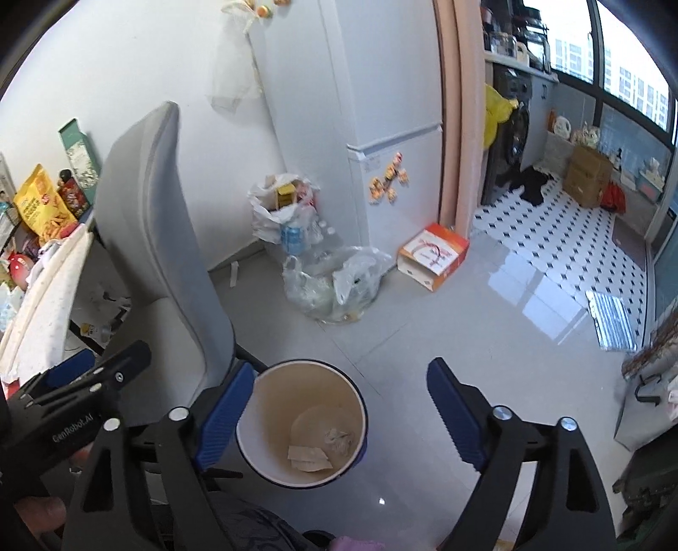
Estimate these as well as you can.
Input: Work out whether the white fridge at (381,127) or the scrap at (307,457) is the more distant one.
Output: white fridge
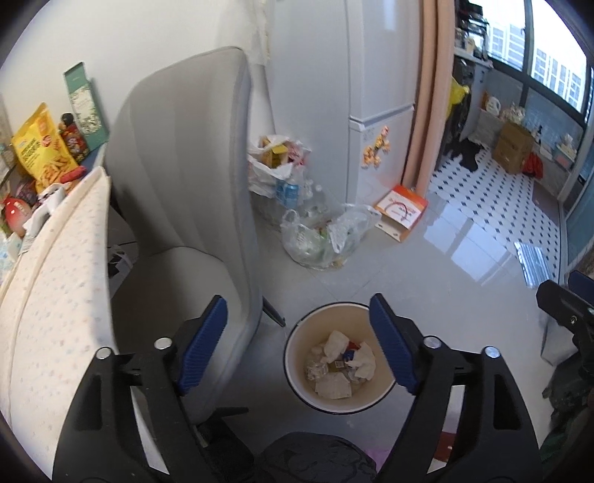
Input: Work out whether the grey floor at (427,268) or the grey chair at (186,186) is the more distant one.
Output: grey floor
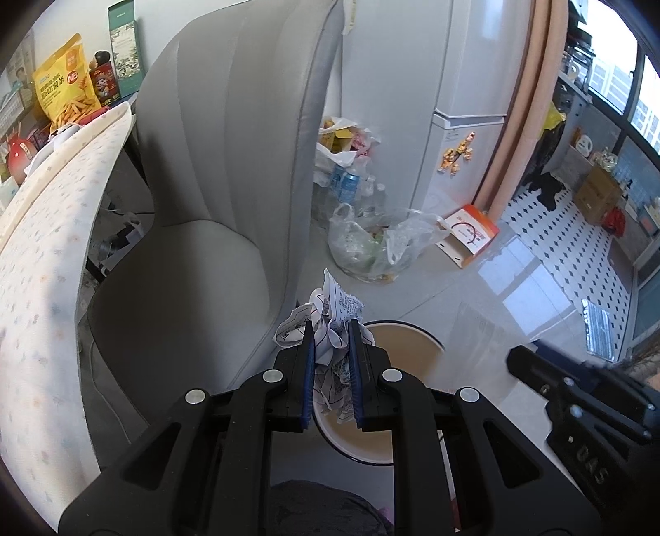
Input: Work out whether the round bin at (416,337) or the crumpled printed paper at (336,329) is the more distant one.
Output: round bin
